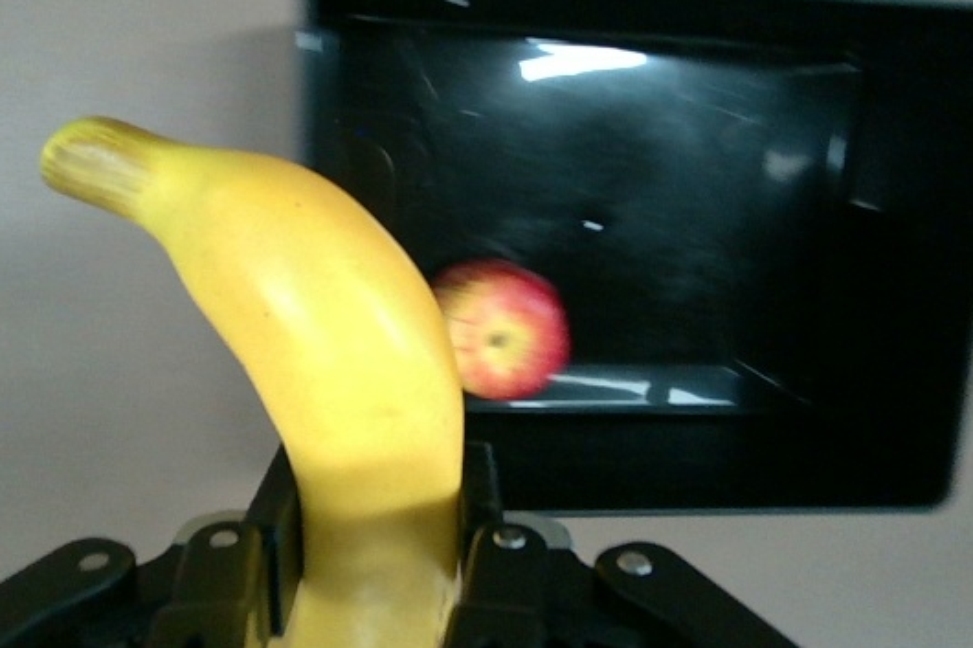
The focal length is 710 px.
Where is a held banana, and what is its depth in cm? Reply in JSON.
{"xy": [322, 379], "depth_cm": 13.2}
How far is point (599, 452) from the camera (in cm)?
39.0
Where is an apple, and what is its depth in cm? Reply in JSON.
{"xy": [505, 327], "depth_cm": 35.3}
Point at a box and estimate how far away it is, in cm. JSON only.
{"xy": [937, 344], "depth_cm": 36.0}
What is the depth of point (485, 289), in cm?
35.8
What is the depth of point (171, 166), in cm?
14.3
